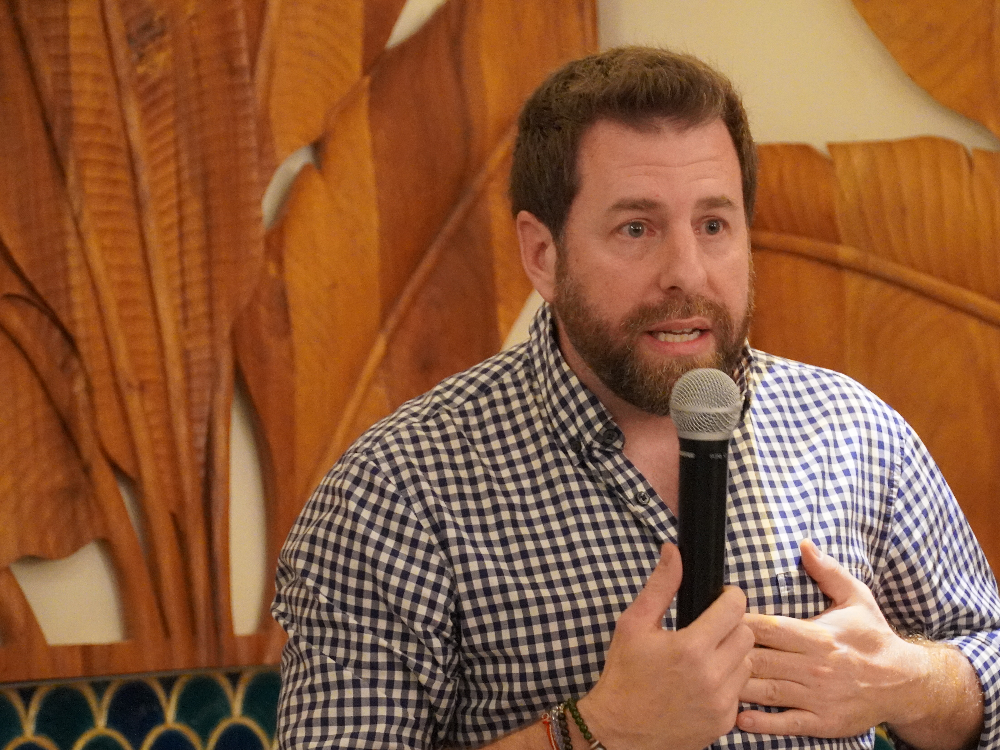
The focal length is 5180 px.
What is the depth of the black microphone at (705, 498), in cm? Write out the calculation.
Edges: (705, 367), (705, 610)
Physical size across the view ~ 17.9 cm
Size in the image = 610 - 367 = 243 px
Depth = focal length * physical size / size in the image = 5180 * 17.9 / 243 = 381.6 cm
